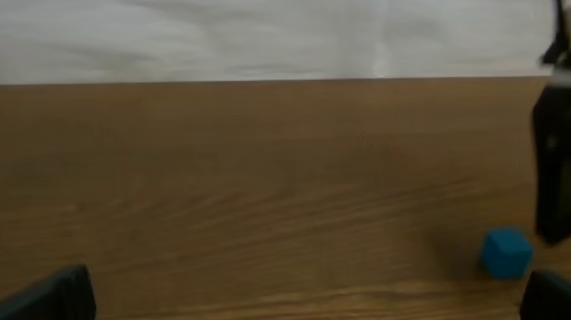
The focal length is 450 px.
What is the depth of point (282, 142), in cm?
50.1
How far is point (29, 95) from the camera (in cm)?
56.1
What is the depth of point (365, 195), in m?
0.42
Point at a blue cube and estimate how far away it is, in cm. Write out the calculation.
Pixel: (507, 256)
Opposite edges: (507, 228), (507, 278)
Span in the image = 278 - 228 = 50 px
Actual span ≈ 3.7 cm
Depth = focal length × actual span / span in the image = 450 × 3.7 / 50 = 33.3 cm
